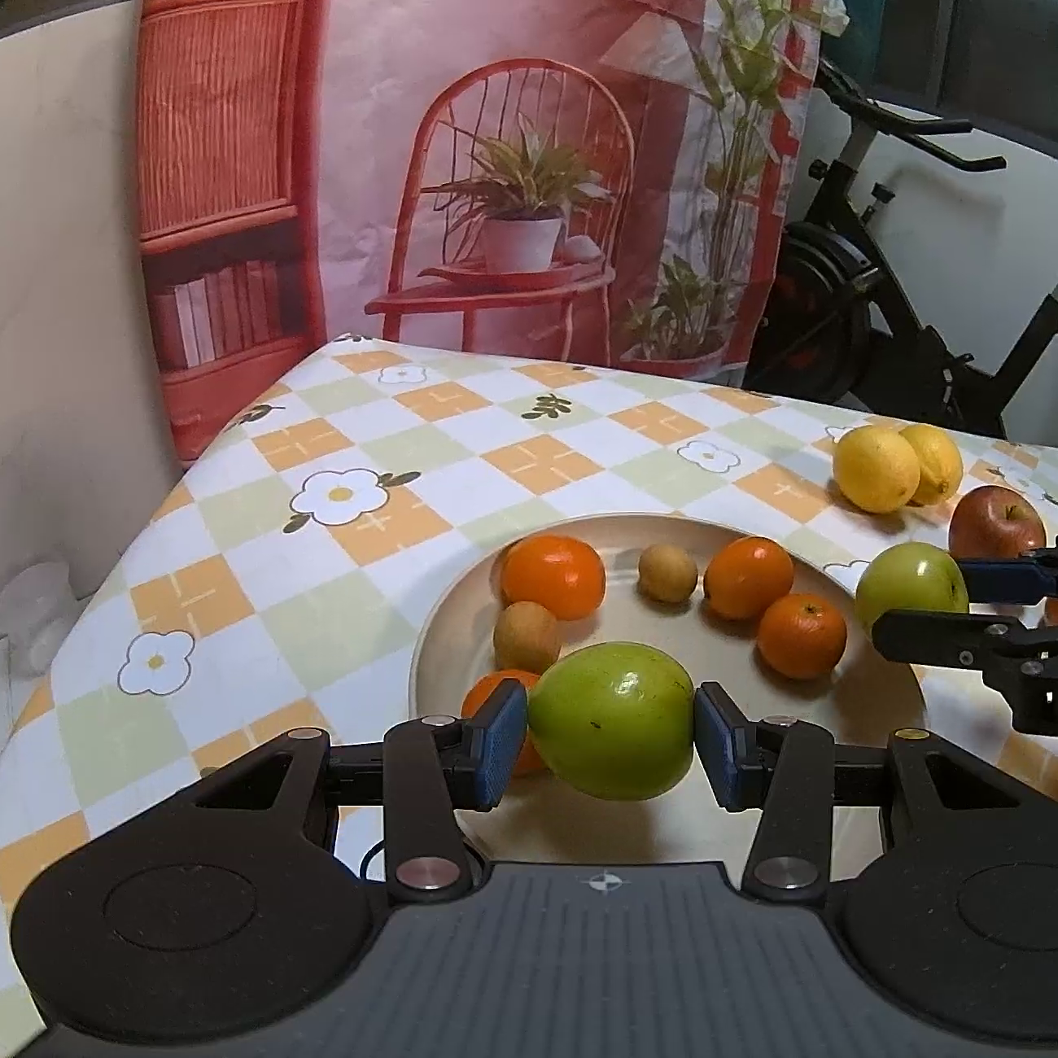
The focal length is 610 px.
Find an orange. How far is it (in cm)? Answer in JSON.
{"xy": [557, 574], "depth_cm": 24.3}
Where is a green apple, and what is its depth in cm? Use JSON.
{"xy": [611, 706], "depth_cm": 13.8}
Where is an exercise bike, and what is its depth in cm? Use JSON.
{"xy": [819, 347], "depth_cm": 137.9}
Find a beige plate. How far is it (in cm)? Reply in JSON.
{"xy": [544, 820], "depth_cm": 18.4}
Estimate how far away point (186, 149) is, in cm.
41.4
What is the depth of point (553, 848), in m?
0.176
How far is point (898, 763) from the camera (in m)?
0.085
